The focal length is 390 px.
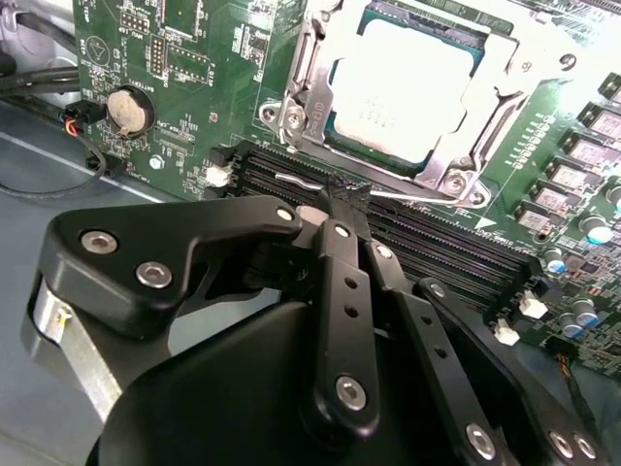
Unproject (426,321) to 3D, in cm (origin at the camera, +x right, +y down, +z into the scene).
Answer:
(2.9, 2.3, 9.6)

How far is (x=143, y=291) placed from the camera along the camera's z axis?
0.219 feet

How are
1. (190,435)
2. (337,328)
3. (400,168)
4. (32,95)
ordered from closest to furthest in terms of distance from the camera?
1. (190,435)
2. (337,328)
3. (400,168)
4. (32,95)

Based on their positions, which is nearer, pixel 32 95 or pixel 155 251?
pixel 155 251

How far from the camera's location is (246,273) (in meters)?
0.112

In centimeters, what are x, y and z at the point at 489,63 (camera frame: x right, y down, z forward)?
(6.0, -5.5, 12.6)

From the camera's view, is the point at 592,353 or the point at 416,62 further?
the point at 592,353

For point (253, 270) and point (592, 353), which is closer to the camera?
point (253, 270)

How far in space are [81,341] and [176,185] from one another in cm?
14.4

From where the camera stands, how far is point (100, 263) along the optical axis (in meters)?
0.067

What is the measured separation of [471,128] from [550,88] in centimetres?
2.8

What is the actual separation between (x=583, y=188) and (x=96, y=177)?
8.35 inches

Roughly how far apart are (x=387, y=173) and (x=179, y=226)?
97 mm

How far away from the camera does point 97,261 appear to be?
6.7cm

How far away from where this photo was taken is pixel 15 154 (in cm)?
19.8

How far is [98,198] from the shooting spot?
0.630 feet

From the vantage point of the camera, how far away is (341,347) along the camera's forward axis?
0.236 ft

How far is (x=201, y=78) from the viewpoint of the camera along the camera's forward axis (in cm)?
16.5

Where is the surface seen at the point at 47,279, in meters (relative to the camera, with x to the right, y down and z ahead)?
(-0.048, 0.009, 0.070)

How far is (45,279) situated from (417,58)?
0.408 feet

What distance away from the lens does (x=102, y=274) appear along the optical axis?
0.216ft

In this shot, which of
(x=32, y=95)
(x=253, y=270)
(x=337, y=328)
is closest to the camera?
(x=337, y=328)

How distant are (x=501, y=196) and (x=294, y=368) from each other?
0.403ft
